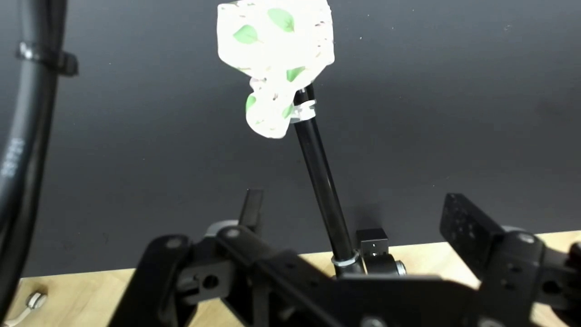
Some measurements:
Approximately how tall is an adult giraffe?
An adult giraffe typically stands about 4.3 to 5.7 metres tall.
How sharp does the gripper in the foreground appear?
Somewhat blurred
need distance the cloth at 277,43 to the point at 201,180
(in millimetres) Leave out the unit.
364
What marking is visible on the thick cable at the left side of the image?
Small, pale printed characters
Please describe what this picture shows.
A robotic gripper is seen over a dark surface, with a black rod leading to a bunched white item that bears green leaf shapes, and pale wood is visible along the lower edge.
